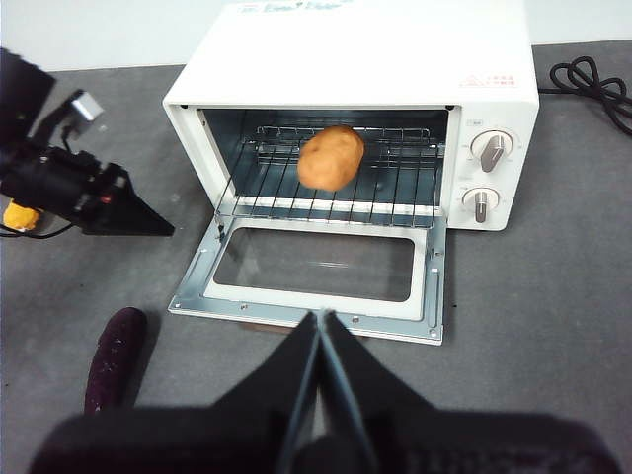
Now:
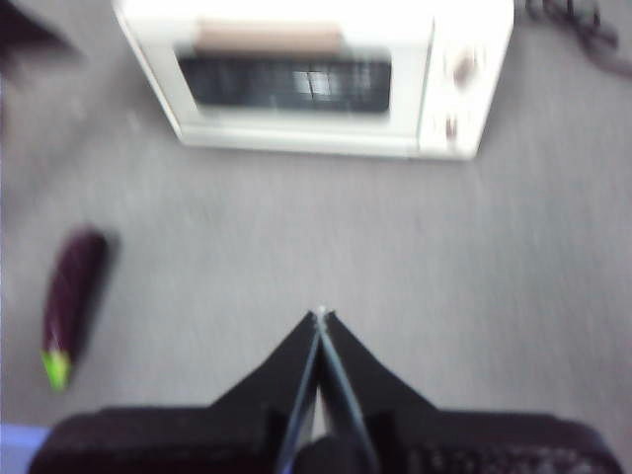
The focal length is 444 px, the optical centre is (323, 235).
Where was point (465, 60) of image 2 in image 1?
[492, 142]
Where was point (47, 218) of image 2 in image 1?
[91, 297]
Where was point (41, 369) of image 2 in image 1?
hidden
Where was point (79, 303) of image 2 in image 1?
[118, 385]
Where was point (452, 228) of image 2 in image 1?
[489, 303]
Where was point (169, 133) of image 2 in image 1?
[206, 212]
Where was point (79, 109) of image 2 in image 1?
hidden
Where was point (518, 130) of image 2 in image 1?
[550, 201]
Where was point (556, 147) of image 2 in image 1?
[590, 217]
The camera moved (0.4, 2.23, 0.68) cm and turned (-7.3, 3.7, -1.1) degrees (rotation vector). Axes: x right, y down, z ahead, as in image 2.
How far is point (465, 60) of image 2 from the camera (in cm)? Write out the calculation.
In image 1: (492, 142)
Lens distortion: small
Without the rotation = (492, 142) rotated by (7.3, -3.7, 1.1) degrees = (467, 87)
Disparity in y = 87 - 60 = 27 px
Pixels from centre = 87 - 235 = -148 px
Depth = (focal length × move down - pixels from centre × move ahead) / disparity = (444 × 2.23 - (-148) × 0.68) / 27 = (990.12 - (-100.64)) / 27 = 1090.76 / 27 = 40.4 cm
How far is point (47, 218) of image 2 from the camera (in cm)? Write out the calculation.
In image 1: (91, 297)
Lens distortion: small
Without the rotation = (91, 297) rotated by (7.3, -3.7, 1.1) degrees = (55, 236)
Disparity in y = 236 - 218 = 18 px
Pixels from centre = 236 - 235 = 1 px
Depth = (focal length × move down - pixels from centre × move ahead) / disparity = (444 × 2.23 - 1 × 0.68) / 18 = (990.12 - 0.68) / 18 = 989.44 / 18 = 55.0 cm
